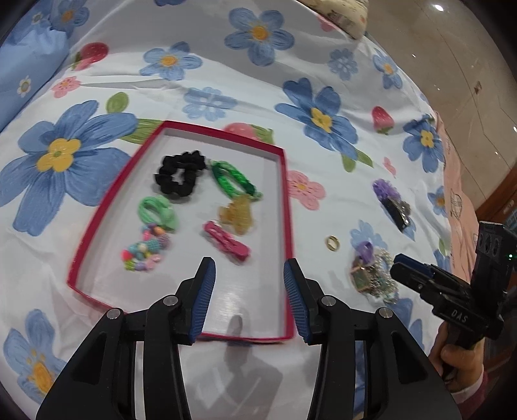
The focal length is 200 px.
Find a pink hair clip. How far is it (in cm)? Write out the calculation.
Location: (226, 244)
Edges: (203, 226), (247, 258)
Span in pixels = √((247 - 203)² + (258 - 226)²) = 54 px
True span ≈ 5.9 cm
Distance = focal length · true span / span in pixels = 200 · 5.9 / 54 = 21.9 cm
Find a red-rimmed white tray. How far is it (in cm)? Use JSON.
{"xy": [248, 295], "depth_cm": 19.1}
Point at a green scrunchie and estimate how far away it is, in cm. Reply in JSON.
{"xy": [158, 204], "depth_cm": 20.9}
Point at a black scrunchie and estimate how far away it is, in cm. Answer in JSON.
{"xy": [191, 162], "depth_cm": 25.1}
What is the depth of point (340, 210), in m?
0.32
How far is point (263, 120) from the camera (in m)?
0.39
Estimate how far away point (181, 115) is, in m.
0.34
